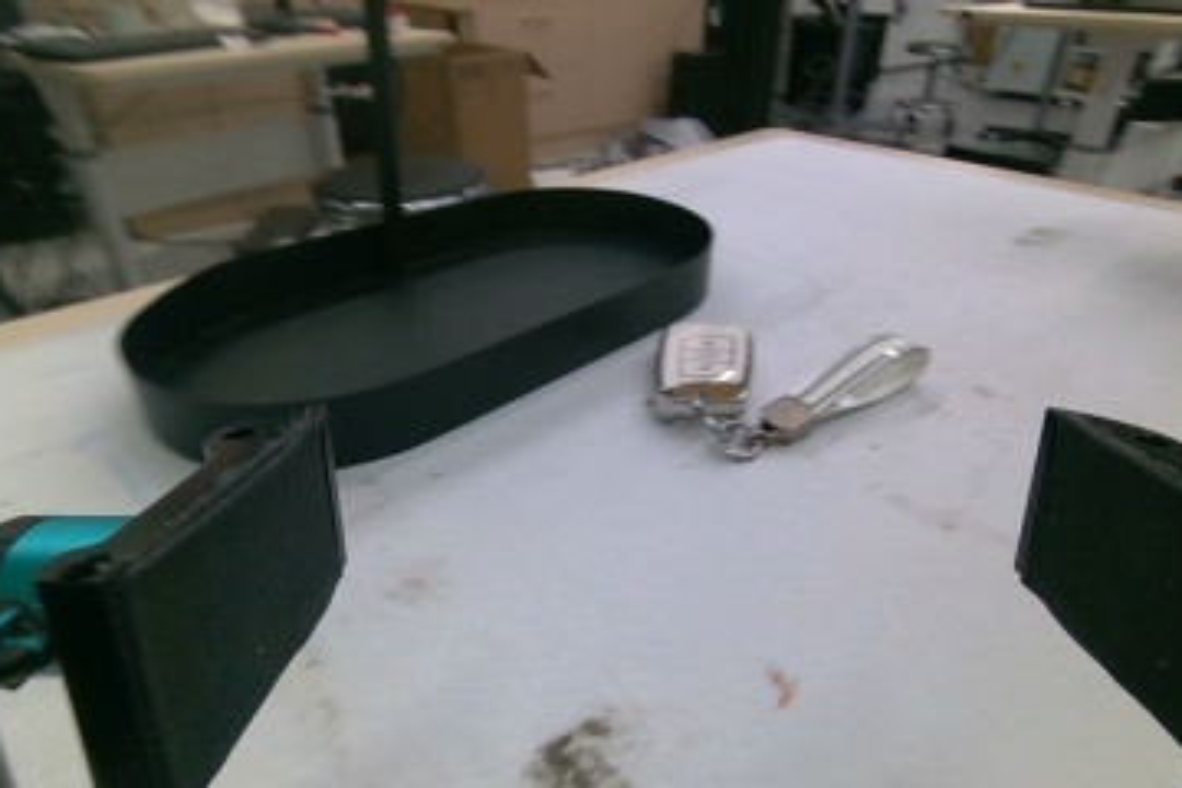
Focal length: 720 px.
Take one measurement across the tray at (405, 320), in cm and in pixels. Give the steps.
True size ≈ 25.2 cm
Edge pixels: (141, 400), (708, 258)
Size in pixels = √((708 - 141)² + (400 - 258)²) = 585 px
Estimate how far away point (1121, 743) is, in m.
0.17
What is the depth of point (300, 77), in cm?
185.2
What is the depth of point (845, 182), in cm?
59.4
